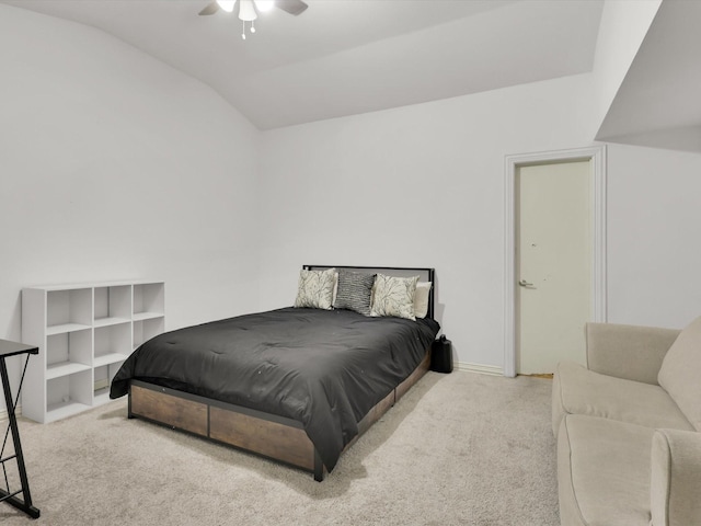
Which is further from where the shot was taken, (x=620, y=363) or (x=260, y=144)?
(x=260, y=144)

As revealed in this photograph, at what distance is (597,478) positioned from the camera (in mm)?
1275

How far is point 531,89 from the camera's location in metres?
3.64

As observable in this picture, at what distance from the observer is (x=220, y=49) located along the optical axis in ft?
12.3

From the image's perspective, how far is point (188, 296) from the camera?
426 centimetres

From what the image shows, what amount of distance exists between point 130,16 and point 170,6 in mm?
397

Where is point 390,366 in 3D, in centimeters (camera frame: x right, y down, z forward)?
(28, 72, 277)

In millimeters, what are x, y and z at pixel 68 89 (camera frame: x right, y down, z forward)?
(-2237, -1377, 3178)

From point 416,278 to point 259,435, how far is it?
6.88ft

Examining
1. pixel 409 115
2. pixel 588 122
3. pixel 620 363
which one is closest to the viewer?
pixel 620 363

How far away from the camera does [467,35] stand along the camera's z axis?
10.9 ft

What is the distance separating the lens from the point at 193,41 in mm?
3580

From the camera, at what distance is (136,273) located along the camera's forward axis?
3717 mm

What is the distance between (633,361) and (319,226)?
3.32 metres

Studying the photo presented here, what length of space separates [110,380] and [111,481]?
5.63ft

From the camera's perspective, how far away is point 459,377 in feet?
12.2

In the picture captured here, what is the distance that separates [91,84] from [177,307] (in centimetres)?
214

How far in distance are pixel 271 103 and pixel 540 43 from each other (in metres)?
2.82

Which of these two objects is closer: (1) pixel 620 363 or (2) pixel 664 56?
(2) pixel 664 56

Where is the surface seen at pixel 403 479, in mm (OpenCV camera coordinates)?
(271, 1103, 2043)

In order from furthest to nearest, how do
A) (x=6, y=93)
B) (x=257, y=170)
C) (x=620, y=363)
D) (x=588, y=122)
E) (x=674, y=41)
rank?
1. (x=257, y=170)
2. (x=588, y=122)
3. (x=6, y=93)
4. (x=620, y=363)
5. (x=674, y=41)

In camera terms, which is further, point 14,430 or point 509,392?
point 509,392

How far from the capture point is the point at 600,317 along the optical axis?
3383 millimetres
